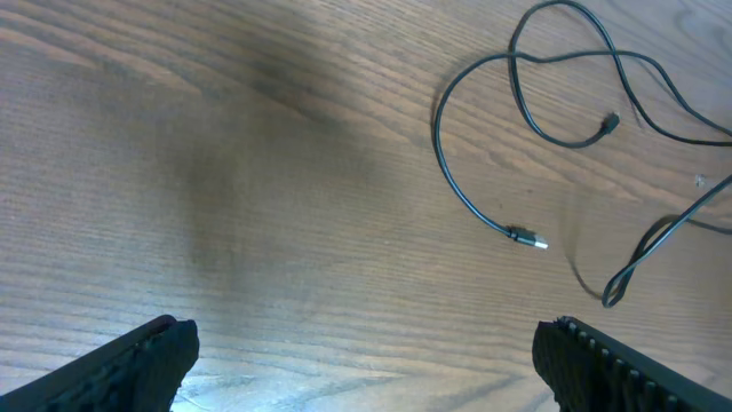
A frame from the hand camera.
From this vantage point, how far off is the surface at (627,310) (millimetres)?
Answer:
about 375 mm
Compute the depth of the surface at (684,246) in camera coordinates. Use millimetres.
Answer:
about 424 mm
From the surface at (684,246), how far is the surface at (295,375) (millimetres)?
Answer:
about 454 mm
